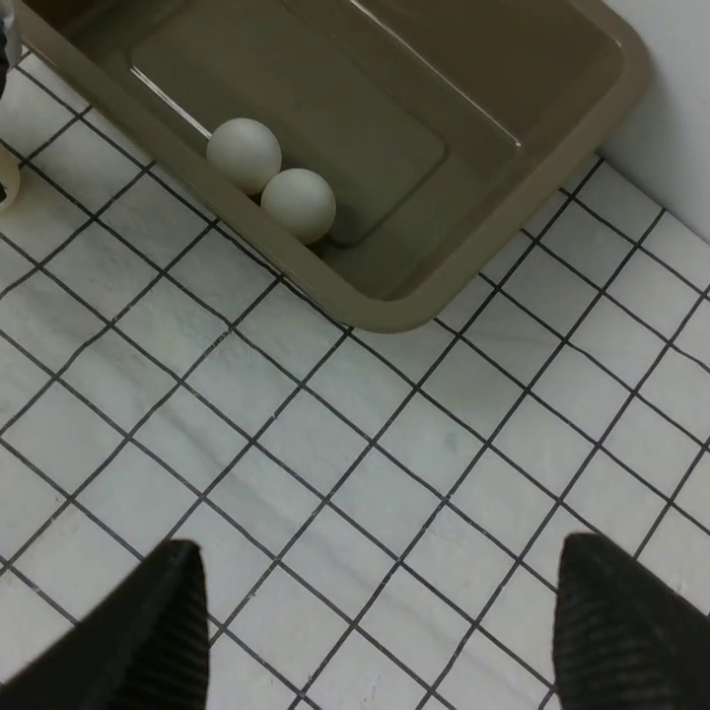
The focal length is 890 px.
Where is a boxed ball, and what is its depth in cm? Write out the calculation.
Location: (244, 155)
Endpoints: (217, 127), (273, 176)
Size in the image = √((273 − 217)² + (176 − 127)²) = 74 px
Real size ≈ 3.8 cm
Distance = focal length × real size ÷ size in the image = 890 × 3.8 ÷ 74 = 45.7 cm
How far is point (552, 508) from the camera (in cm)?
46.9
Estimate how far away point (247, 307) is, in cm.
47.7
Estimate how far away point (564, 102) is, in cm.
49.9
